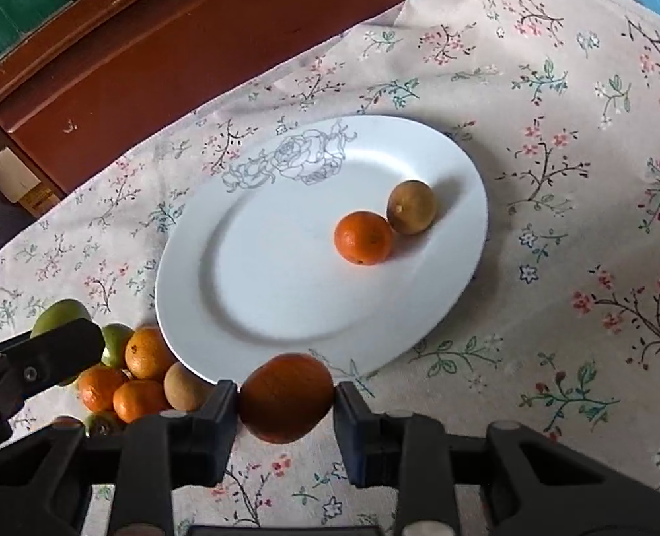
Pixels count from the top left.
Which one's further back, point (577,238) or point (623,431)?
Answer:
Point (577,238)
Find the real distance, not the image one, between point (299,458) and point (645,410). A rough figure will do.
Answer:
Approx. 159 mm
I'd like to know how much farther point (133,121) is than point (286,169) from where the camera is. A rough figure will do.
Answer:
Approx. 89 mm
Which is further into the scene, point (299,458) or point (359,63)?
Answer:
Point (359,63)
please estimate depth for point (645,410)
A rough figure will do.
Answer:
Approx. 170 mm
